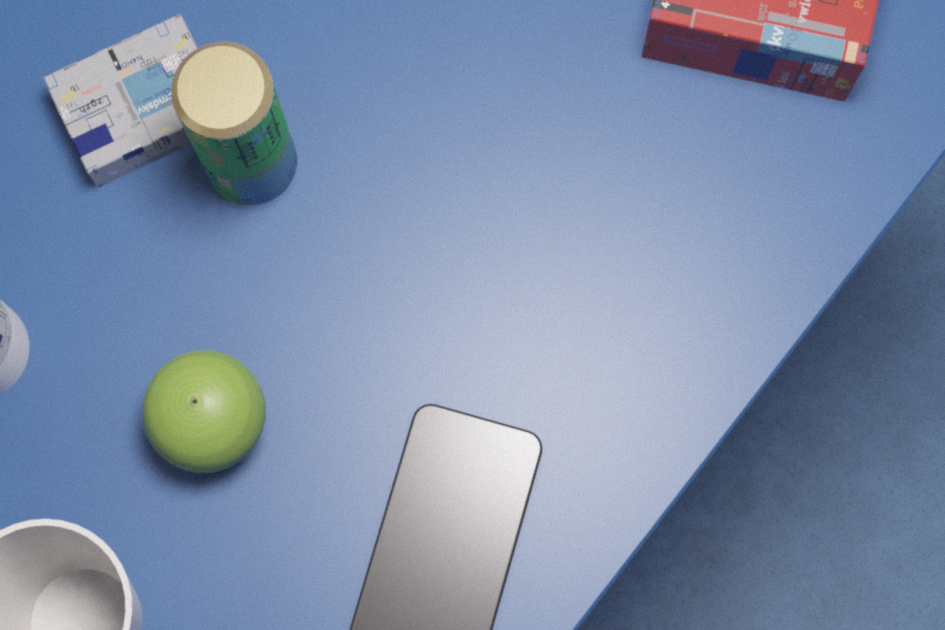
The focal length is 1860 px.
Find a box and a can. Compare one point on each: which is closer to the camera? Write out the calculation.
Box: pixel (124, 101), depth: about 107.2 cm
Can: pixel (235, 122), depth: about 96.0 cm
Compare the depths: 96.0 < 107.2
Closer to the camera: can
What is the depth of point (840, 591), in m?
1.768
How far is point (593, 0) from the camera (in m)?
1.115
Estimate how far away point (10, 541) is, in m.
0.956
